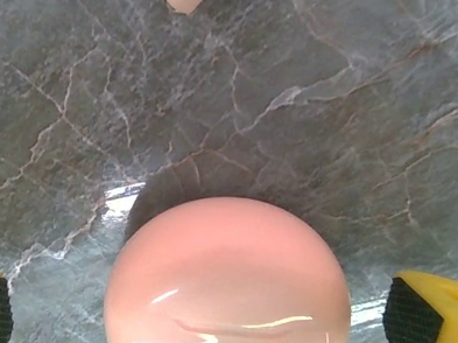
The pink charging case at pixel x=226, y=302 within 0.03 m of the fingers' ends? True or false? true
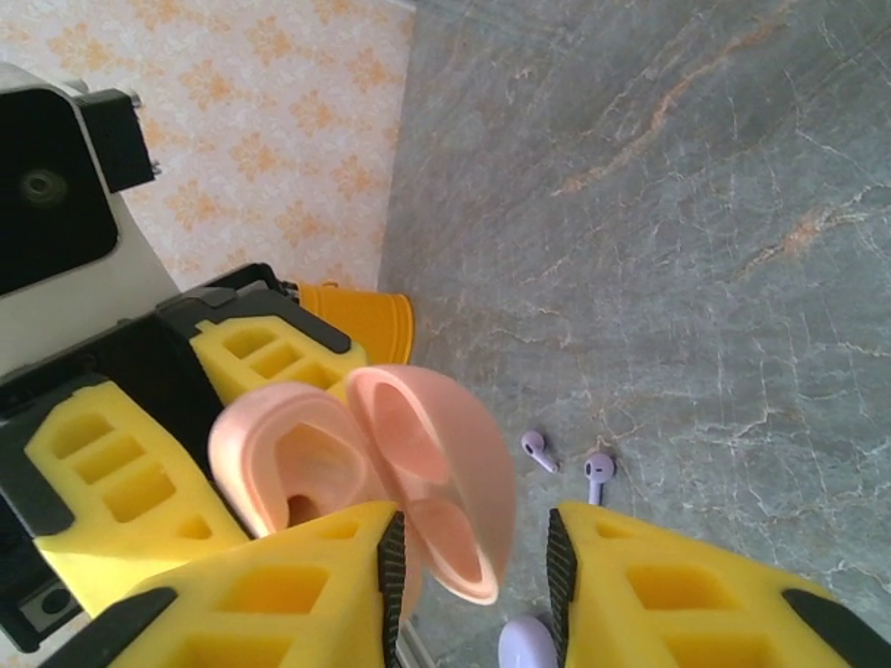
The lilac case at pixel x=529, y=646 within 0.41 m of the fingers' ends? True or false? true
